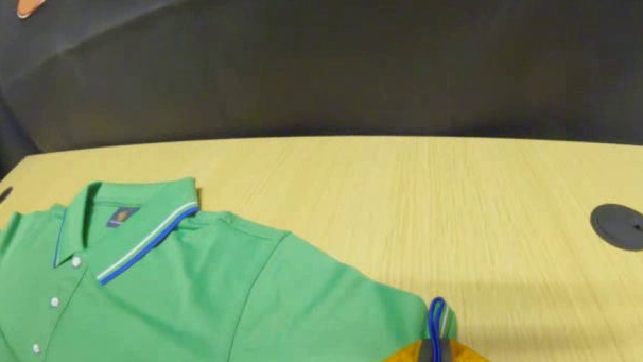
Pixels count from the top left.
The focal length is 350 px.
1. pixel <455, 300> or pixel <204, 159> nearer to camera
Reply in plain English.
That's pixel <455, 300>.
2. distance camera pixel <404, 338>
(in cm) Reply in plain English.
The camera is 14.6 cm from pixel <404, 338>.
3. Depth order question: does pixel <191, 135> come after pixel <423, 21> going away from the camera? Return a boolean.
true
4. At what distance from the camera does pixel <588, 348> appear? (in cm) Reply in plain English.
It's 10.5 cm away.
